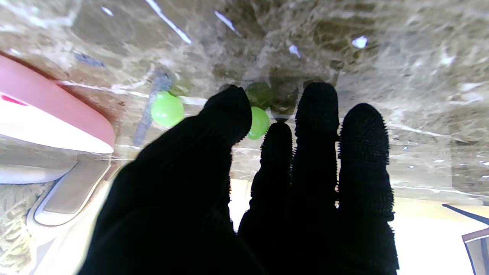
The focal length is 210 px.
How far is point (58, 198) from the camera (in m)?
0.414
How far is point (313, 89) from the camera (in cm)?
9.8
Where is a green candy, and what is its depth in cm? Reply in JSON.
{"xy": [167, 107], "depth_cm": 12.2}
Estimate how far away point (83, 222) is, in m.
0.400
